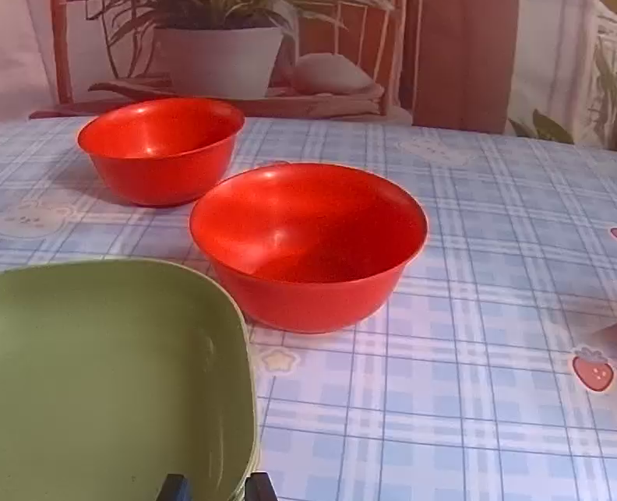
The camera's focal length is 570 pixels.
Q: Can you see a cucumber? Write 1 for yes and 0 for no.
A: 0
